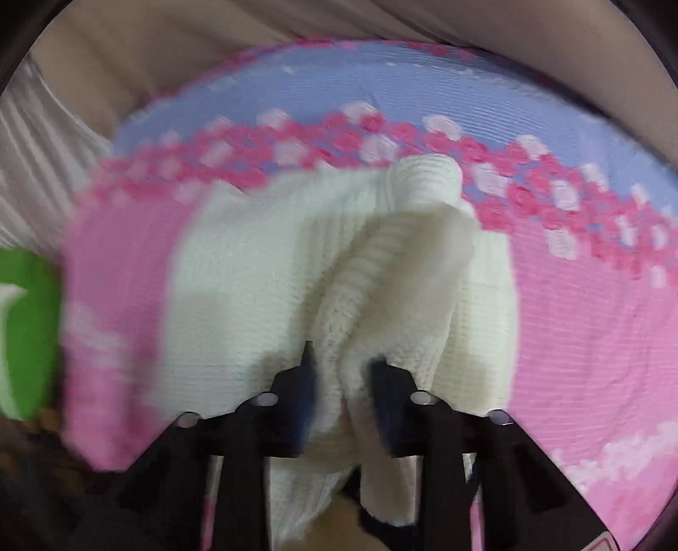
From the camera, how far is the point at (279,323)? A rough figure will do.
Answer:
Looks like 7 in.
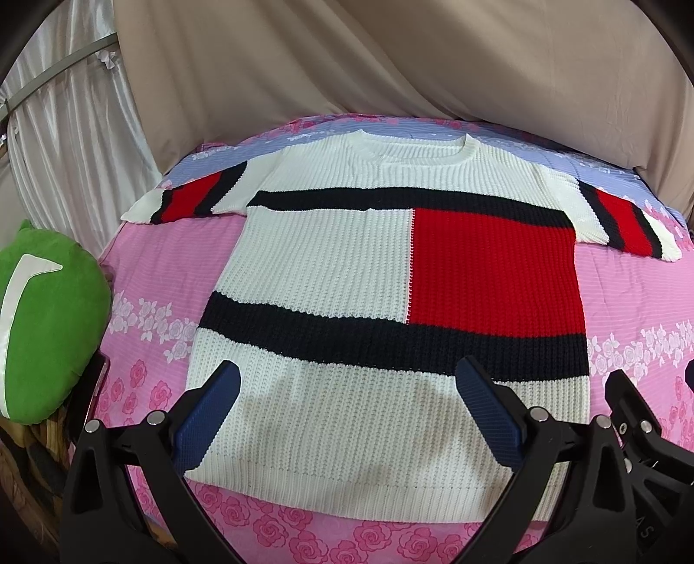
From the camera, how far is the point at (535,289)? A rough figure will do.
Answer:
Looks like 9 in.
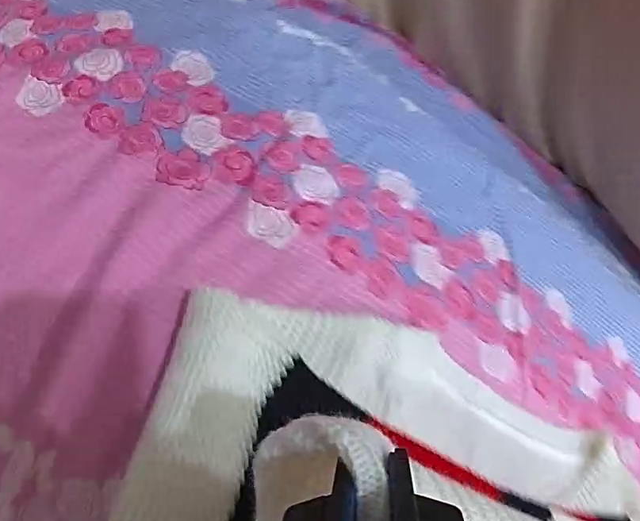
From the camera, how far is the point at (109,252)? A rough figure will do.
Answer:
Looks like 10 in.
